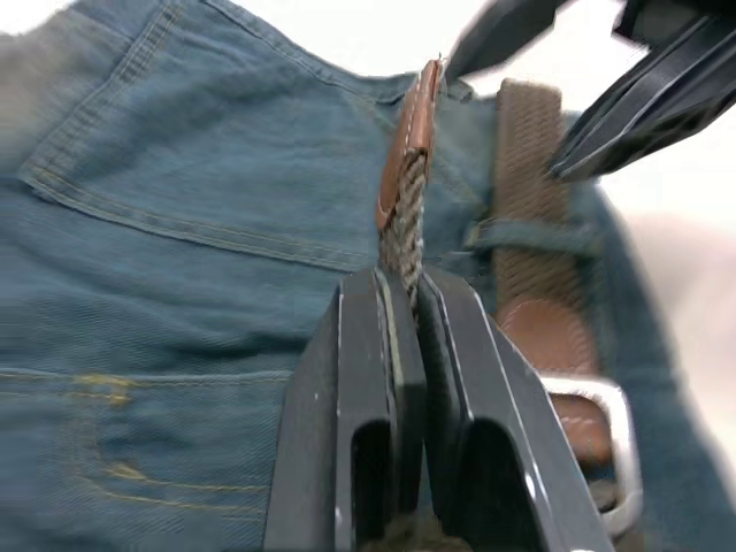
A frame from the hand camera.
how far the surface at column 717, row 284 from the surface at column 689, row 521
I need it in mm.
approx 132mm
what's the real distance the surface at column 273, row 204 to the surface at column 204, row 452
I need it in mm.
Roughly 121mm.
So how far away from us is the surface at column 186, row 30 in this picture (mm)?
Roughly 263mm from the viewpoint.
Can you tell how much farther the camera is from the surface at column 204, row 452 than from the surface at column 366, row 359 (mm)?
Close to 78mm.
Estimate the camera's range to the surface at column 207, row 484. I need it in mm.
135mm or so.
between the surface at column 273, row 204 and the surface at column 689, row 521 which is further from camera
The surface at column 273, row 204 is more distant.
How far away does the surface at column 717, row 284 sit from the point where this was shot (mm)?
The camera is 226mm from the surface at column 717, row 284.
